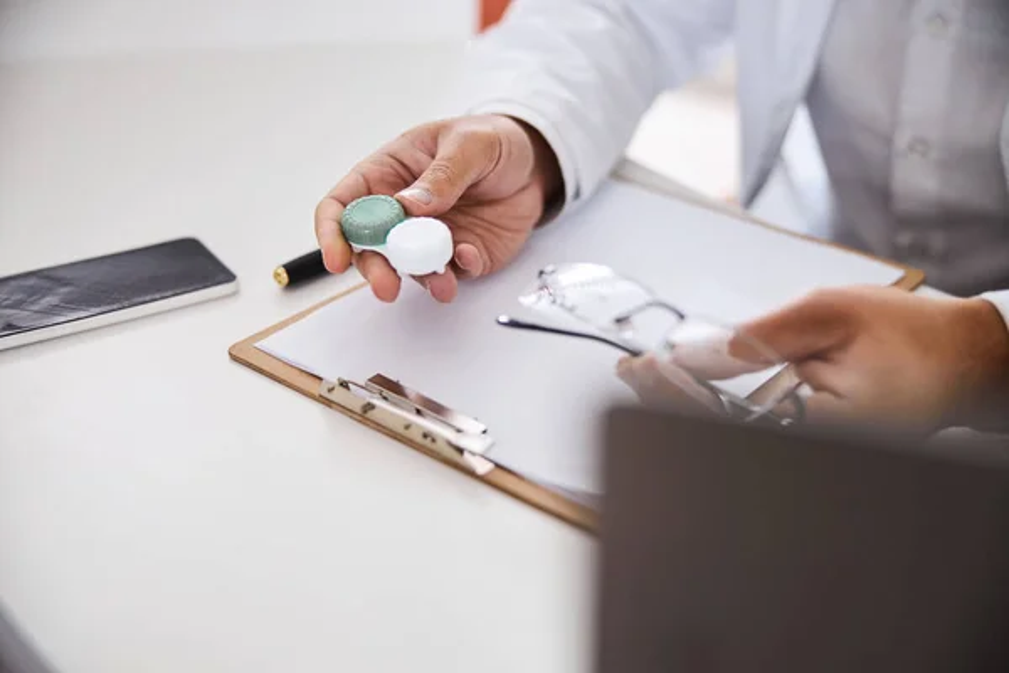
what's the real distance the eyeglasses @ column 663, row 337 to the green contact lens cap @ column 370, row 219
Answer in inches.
~5.8in

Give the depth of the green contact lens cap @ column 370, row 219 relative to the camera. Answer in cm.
~68.1cm

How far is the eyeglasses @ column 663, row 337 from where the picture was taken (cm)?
~66.0cm

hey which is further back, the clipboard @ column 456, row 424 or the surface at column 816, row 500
the clipboard @ column 456, row 424

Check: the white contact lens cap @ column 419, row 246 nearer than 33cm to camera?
no

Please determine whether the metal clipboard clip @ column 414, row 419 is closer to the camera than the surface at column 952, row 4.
yes

